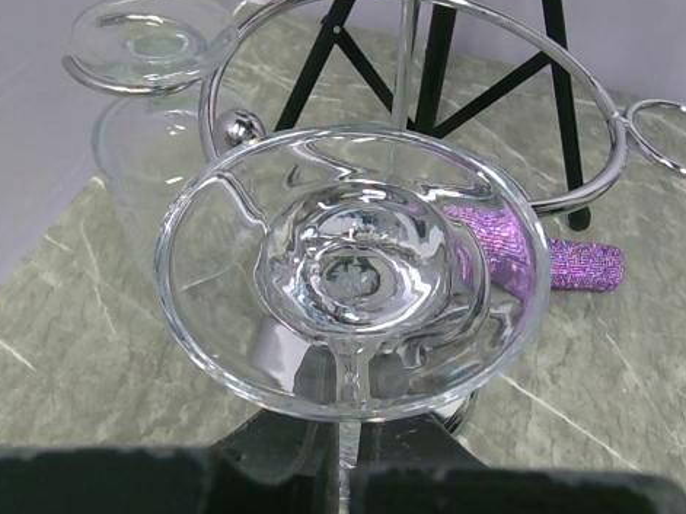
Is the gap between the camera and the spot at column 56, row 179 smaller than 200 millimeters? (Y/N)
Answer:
N
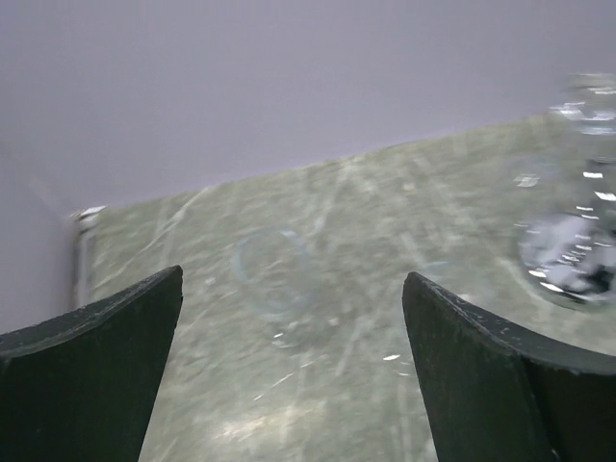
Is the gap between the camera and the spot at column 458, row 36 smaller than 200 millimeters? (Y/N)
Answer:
N
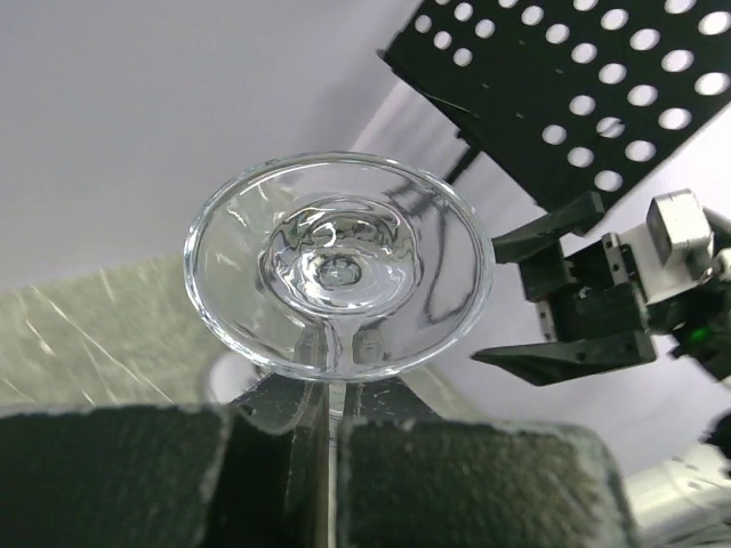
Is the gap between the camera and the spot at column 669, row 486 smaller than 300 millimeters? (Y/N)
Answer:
N
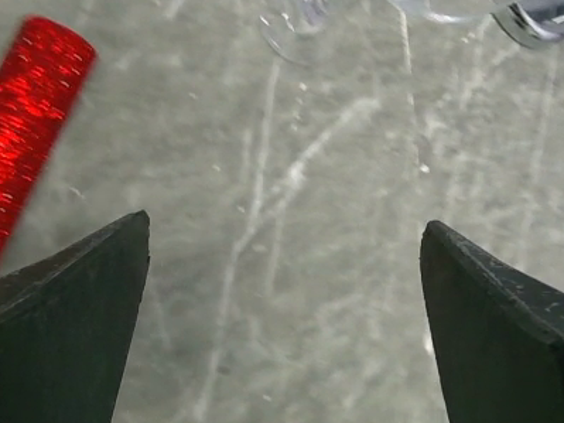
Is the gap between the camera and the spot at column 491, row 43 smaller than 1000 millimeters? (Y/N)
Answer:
Y
